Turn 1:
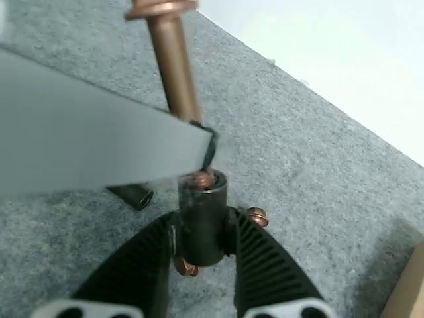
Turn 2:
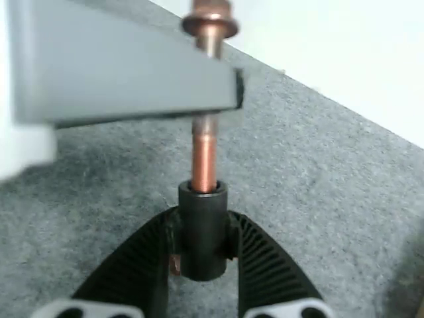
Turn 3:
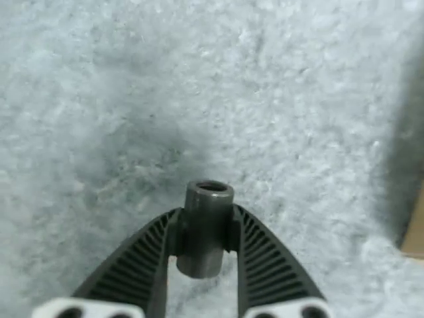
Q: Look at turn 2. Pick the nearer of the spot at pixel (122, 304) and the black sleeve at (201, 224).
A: the spot at pixel (122, 304)
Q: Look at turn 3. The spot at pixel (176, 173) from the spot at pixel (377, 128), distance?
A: 134 millimetres
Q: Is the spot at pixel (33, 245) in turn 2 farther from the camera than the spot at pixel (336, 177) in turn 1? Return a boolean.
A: false
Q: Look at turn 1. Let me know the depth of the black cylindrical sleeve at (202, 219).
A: 112 millimetres
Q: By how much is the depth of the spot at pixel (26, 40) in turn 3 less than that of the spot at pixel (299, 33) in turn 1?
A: 199 millimetres
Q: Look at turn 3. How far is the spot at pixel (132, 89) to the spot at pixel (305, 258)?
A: 163 millimetres
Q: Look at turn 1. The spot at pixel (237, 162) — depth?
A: 292 millimetres
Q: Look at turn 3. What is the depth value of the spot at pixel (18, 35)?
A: 239 millimetres
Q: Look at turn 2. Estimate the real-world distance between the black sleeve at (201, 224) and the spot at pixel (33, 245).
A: 160 millimetres
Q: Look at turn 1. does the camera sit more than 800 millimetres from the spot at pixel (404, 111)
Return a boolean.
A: false
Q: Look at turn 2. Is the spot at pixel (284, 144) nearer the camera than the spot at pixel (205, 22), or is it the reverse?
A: the spot at pixel (205, 22)
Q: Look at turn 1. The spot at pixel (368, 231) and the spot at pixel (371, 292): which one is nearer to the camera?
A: the spot at pixel (371, 292)
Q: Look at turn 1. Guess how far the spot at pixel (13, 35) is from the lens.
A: 312 millimetres
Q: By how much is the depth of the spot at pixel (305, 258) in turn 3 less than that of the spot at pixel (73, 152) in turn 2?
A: 91 millimetres
